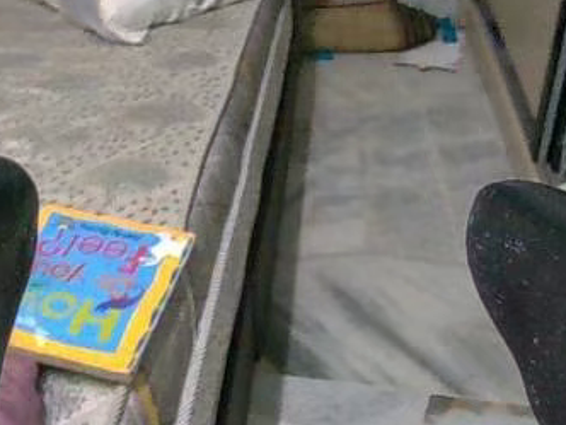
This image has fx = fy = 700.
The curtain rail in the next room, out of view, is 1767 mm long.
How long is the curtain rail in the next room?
1767 mm

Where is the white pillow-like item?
It is on the mattress, near its far end.

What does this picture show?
A colourful book lies on the edge of a patterned mattress beside a strip of pale marble-like floor, with two dark gripper fingers at the sides of the view.

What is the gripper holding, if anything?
Nothing between its fingers

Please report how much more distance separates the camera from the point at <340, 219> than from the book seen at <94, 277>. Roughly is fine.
by 70 centimeters

